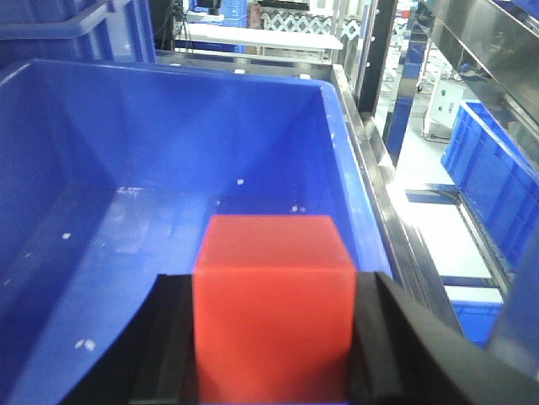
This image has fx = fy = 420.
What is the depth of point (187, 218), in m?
0.525
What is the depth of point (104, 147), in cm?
53.0
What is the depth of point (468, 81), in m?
0.594
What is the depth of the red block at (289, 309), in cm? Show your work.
Real span ≈ 3.3 cm
Edge pixels: (194, 309), (354, 309)
Span in the image = 354 − 194 = 160 px
Distance from the camera = focal length × real span / span in the image = 420 × 3.3 / 160 = 8.7 cm
